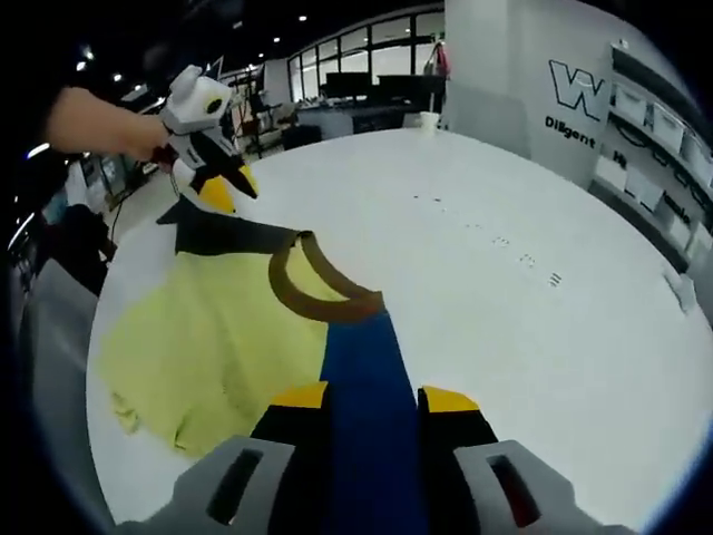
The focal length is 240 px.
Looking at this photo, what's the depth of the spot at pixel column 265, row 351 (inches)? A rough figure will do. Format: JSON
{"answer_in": 6}

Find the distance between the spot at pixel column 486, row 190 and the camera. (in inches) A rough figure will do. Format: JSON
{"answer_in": 15}

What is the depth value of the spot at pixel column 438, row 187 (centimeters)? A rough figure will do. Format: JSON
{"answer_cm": 37}

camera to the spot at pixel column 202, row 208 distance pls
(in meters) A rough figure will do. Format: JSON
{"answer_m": 0.36}

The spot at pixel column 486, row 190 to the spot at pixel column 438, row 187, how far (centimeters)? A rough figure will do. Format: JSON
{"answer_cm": 10}

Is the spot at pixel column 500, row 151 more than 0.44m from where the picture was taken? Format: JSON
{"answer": true}

